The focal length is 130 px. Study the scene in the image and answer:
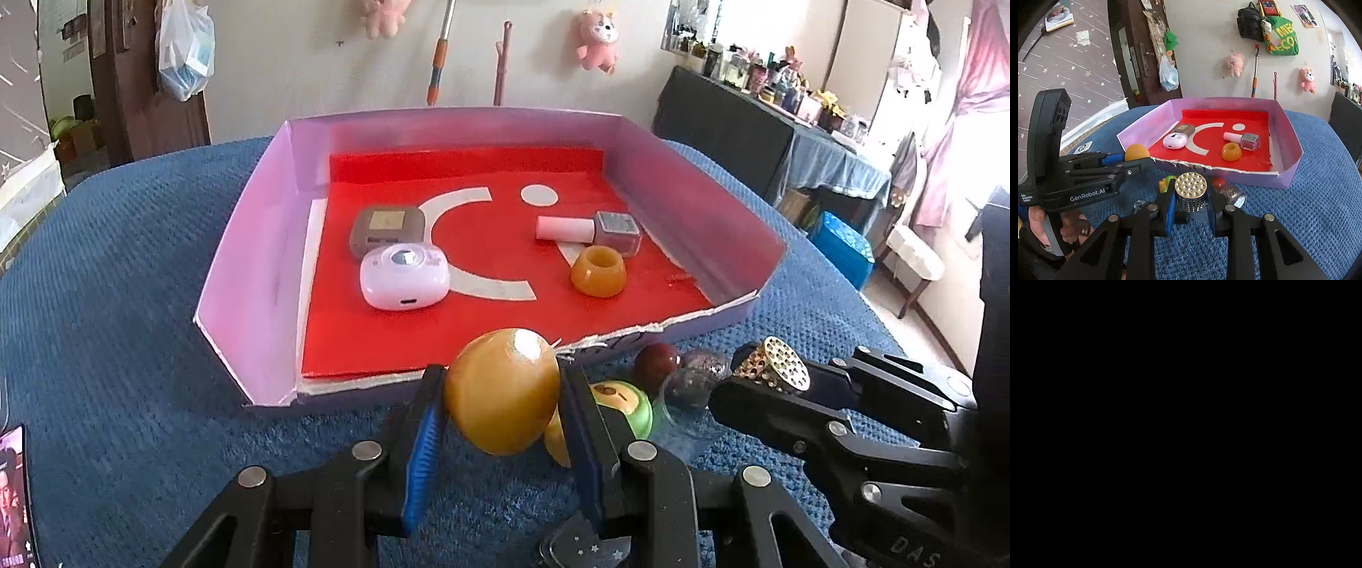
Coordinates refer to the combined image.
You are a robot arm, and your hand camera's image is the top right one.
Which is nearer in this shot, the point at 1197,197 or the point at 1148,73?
the point at 1197,197

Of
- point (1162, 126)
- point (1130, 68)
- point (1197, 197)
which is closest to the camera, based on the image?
point (1197, 197)

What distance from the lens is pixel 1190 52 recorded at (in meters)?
1.15

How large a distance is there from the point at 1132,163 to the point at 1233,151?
16.0 centimetres

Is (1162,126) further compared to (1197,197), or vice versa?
(1162,126)

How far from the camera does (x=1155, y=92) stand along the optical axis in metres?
0.91

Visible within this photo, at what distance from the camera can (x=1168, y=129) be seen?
1.217 feet

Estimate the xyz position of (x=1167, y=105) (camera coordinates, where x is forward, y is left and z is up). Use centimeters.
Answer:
(38.2, 7.1, 13.6)

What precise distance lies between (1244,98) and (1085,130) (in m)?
0.81

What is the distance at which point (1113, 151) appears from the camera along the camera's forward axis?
1.087 ft

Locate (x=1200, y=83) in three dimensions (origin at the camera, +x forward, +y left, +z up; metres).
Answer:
(1.353, -0.109, 0.746)

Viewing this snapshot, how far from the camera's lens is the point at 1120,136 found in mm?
249

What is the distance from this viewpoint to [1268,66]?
0.90 m

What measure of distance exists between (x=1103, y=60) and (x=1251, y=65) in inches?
48.41

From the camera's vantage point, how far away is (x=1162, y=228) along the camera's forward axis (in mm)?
63

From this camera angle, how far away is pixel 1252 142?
0.22m

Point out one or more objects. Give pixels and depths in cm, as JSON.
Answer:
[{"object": "dark wooden door", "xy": [1138, 54], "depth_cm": 64.4}, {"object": "studded gold cylinder", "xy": [1191, 190], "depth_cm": 9.9}, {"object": "glitter jar", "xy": [1230, 191], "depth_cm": 15.1}]

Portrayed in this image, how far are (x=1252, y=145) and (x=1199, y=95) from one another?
1.39 metres
